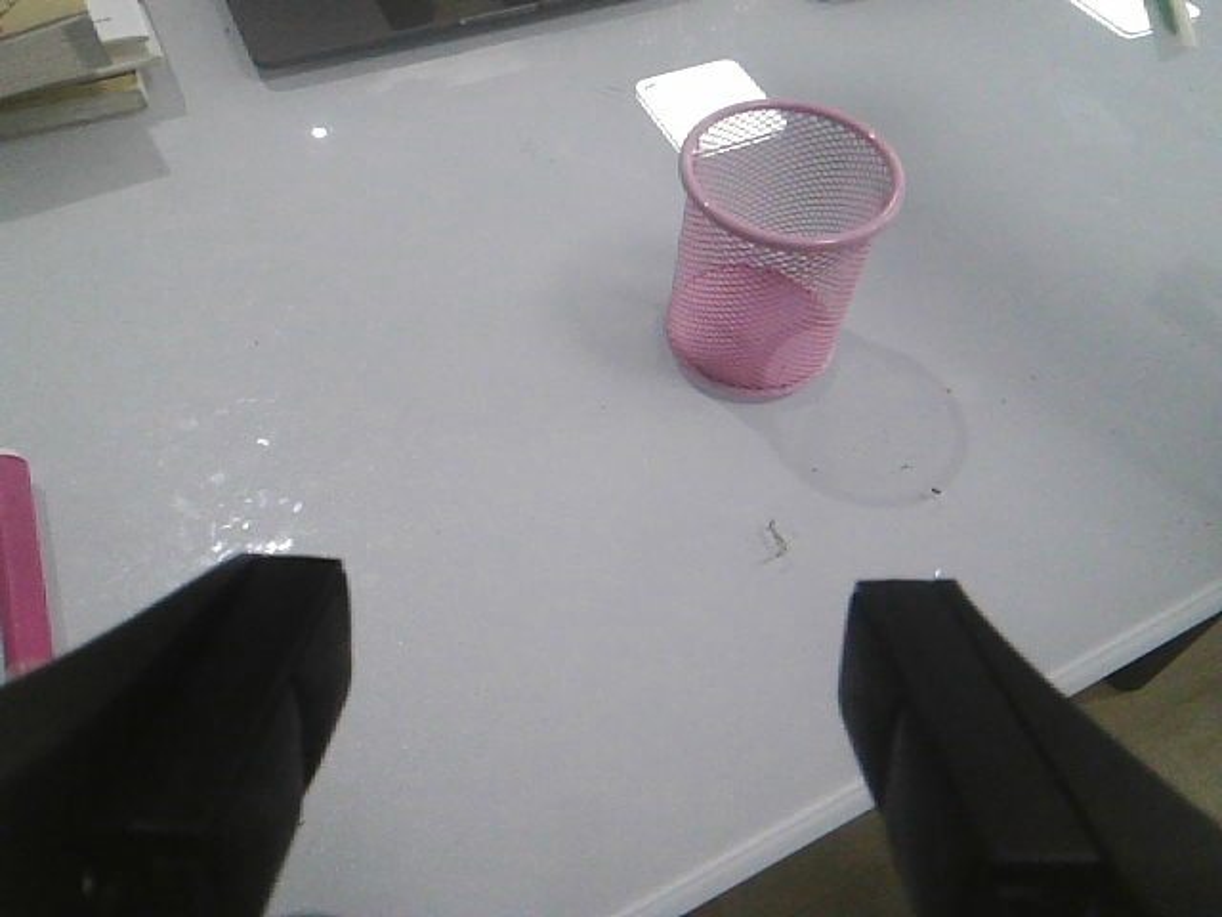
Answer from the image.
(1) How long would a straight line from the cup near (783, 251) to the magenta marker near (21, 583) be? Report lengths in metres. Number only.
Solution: 0.311
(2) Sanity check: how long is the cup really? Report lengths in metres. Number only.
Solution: 0.127
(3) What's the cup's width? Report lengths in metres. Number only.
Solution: 0.077
